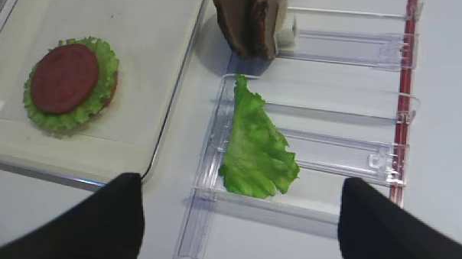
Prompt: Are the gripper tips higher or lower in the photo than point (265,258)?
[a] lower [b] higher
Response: [b]

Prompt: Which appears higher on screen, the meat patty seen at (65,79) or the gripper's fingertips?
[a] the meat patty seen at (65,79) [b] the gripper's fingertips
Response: [a]

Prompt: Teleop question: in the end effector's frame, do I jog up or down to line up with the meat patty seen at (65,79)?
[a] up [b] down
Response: [b]

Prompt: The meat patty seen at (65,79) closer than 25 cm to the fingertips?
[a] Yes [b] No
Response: [b]

